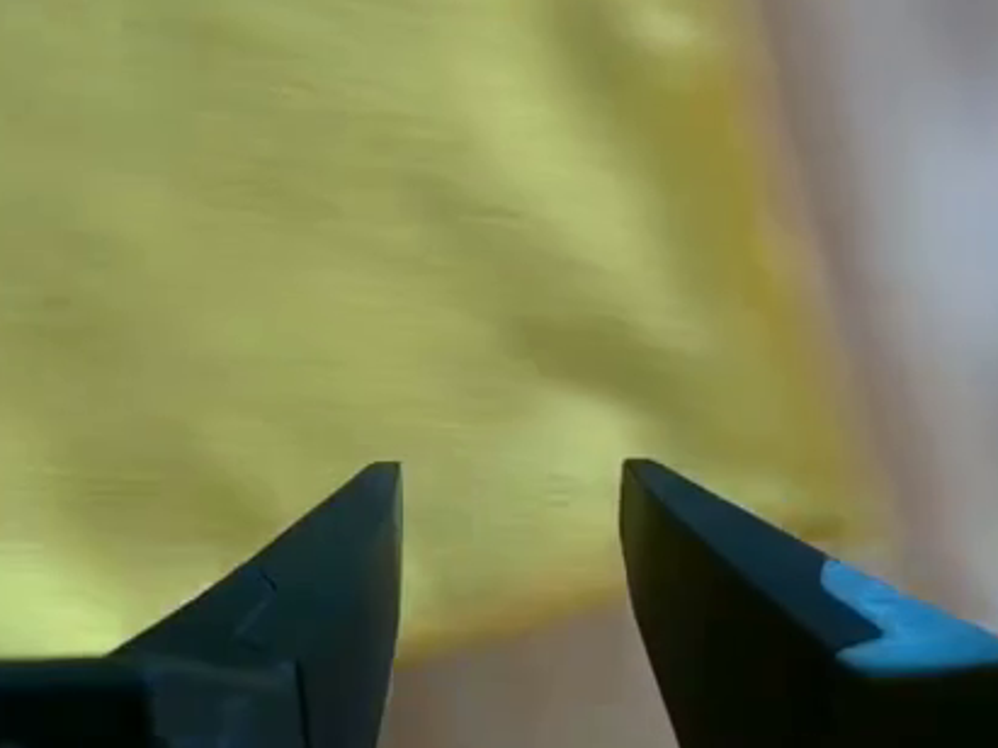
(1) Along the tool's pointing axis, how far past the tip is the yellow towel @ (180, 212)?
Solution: 0.037 meters
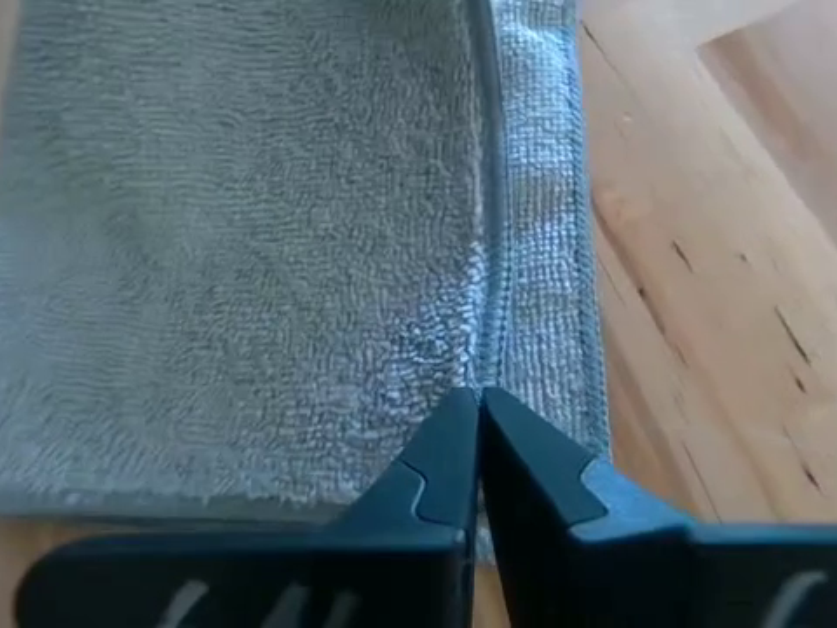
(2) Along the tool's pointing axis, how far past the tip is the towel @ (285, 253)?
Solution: 0.048 meters
